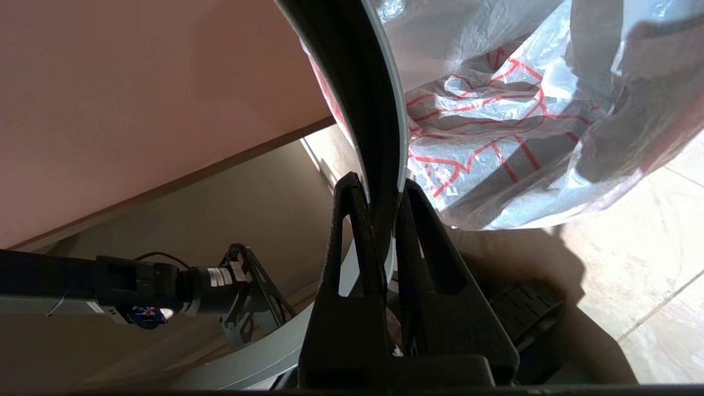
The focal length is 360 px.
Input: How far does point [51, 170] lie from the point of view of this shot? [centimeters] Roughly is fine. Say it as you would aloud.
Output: Fifty-five centimetres.
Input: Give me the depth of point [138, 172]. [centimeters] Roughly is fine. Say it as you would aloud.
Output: Sixty-three centimetres.
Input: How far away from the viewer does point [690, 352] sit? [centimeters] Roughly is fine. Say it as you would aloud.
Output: Forty centimetres.
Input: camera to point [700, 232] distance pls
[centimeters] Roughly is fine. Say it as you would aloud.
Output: Thirty-four centimetres.
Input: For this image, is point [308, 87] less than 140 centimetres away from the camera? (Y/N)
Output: Y.
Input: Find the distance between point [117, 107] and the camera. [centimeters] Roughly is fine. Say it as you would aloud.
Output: Fifty-five centimetres.
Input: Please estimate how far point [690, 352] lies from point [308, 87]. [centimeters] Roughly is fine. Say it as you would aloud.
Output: Seventy centimetres.
